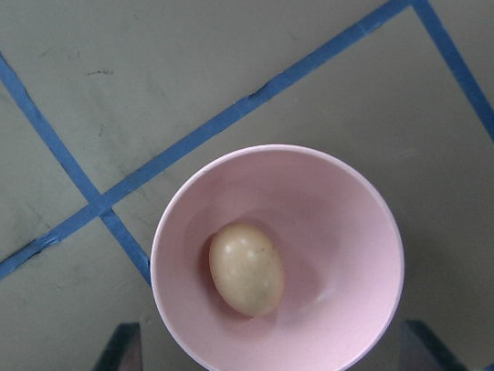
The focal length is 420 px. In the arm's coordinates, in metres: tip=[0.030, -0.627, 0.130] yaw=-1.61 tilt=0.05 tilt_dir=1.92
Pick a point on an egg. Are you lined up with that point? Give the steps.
Egg: at (247, 269)
Where the gripper would land: (262, 260)
Offset right in the picture ~ -0.009 m
Offset up in the picture ~ -0.005 m
Picture right, in the arm's axes = (cos(yaw), sin(yaw)) = (cos(-1.61), sin(-1.61)) = (-0.039, -0.999)
Picture up, in the arm's axes = (-sin(yaw), cos(yaw)) = (0.999, -0.039)
Move = offset right * picture right + offset up * picture up = -0.009 * (-0.039, -0.999) + (-0.005) * (0.999, -0.039) = (-0.005, 0.009) m
New position = tip + move = (0.030, -0.627) + (-0.005, 0.009) = (0.025, -0.618) m
Distance to move = sqrt((-0.005)**2 + 0.009**2) = 0.010 m
Lined up (within 0.02 m)? 0.010 < 0.02, so yes
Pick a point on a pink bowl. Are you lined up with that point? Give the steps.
Pink bowl: at (369, 234)
Where the gripper would land: (262, 260)
Offset right in the picture ~ 0.060 m
Offset up in the picture ~ 0.016 m
Picture right, in the arm's axes = (cos(yaw), sin(yaw)) = (cos(-1.61), sin(-1.61)) = (-0.039, -0.999)
Picture up, in the arm's axes = (-sin(yaw), cos(yaw)) = (0.999, -0.039)
Move = offset right * picture right + offset up * picture up = 0.060 * (-0.039, -0.999) + 0.016 * (0.999, -0.039) = (0.014, -0.061) m
New position = tip + move = (0.030, -0.627) + (0.014, -0.061) = (0.044, -0.688) m
Distance to move = sqrt(0.014**2 + (-0.061)**2) = 0.063 m
Lined up (within 0.02 m)? 0.063 >= 0.02, so no
